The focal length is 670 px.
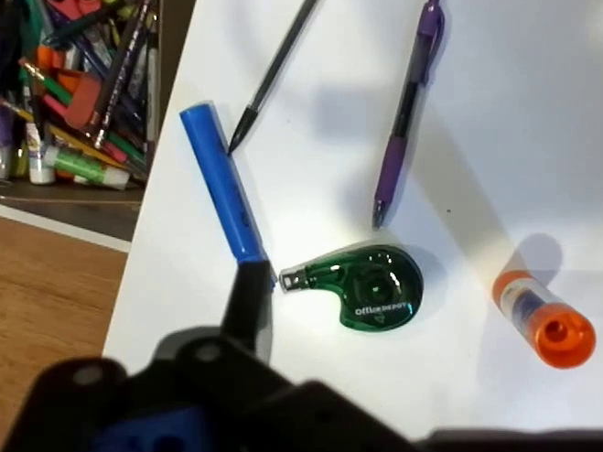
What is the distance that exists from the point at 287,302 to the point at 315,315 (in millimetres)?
19

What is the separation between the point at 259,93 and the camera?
15.95 inches

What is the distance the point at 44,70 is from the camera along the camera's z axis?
654mm

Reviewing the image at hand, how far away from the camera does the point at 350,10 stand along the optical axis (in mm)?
398

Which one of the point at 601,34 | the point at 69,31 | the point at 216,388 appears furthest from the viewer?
the point at 69,31

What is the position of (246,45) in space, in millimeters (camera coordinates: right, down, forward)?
(-33, -110, 406)

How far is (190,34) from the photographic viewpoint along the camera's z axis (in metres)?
0.409

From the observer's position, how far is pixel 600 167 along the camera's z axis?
1.283ft

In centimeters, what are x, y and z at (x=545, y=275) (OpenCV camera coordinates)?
(14.7, 3.0, 40.0)

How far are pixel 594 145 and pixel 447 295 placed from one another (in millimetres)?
125

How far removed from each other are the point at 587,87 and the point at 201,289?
0.864ft

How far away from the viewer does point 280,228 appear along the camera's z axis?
414 mm

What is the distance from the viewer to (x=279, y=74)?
0.405 metres

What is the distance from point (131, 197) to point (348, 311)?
33.8 centimetres

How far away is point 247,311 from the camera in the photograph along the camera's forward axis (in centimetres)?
13.2

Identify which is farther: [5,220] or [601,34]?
[5,220]

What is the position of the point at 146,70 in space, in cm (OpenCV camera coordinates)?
(-15.1, -15.2, 65.9)

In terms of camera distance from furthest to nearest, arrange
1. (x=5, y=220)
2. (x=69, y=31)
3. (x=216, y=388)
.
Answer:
(x=5, y=220) > (x=69, y=31) > (x=216, y=388)

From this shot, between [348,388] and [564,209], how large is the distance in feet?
0.561

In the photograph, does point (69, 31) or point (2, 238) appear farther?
point (2, 238)

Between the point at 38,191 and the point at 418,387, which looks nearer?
the point at 418,387

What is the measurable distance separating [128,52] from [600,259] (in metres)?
0.469

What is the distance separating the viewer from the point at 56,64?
65.6 cm
